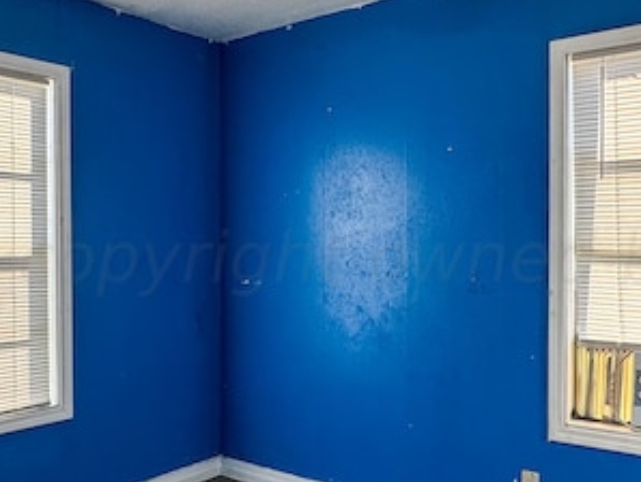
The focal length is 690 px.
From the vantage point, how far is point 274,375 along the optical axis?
13.4 feet

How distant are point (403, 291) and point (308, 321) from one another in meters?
0.66

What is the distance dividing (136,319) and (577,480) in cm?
237

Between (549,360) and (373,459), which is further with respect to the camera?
(373,459)

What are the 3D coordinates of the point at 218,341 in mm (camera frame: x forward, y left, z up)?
(4335, 648, -635)

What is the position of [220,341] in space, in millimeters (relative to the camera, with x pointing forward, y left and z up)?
(4343, 635, -636)

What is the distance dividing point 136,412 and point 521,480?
80.9 inches

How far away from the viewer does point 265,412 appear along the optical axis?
412 cm

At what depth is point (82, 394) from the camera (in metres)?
3.53

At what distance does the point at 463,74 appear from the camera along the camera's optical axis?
337 centimetres

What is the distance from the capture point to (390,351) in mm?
3618

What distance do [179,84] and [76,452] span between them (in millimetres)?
2136

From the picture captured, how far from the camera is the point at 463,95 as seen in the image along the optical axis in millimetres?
3364

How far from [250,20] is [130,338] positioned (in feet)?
6.28

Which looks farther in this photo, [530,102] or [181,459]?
[181,459]

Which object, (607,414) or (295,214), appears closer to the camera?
(607,414)

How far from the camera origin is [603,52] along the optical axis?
2989 millimetres

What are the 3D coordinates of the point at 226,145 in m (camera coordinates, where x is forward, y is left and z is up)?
(4.35, 0.59, 0.59)

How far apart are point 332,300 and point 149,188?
3.96 feet

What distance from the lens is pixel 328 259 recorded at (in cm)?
388

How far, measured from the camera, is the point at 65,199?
3.45 m
